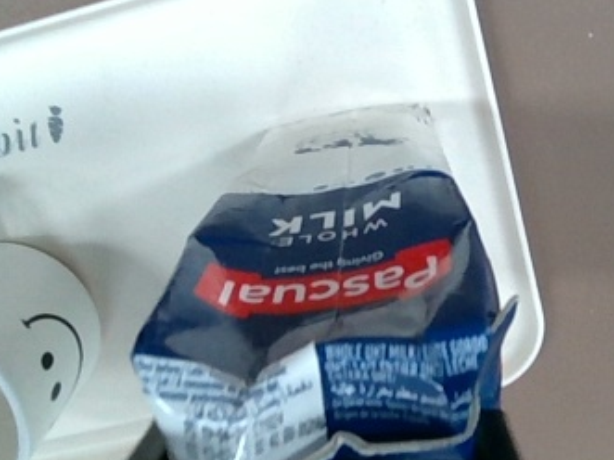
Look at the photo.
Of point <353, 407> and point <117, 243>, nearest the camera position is point <353, 407>.
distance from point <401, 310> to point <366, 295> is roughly 0.008m
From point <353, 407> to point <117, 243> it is 0.251m.
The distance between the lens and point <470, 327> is 0.119m.
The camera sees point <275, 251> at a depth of 0.150m.
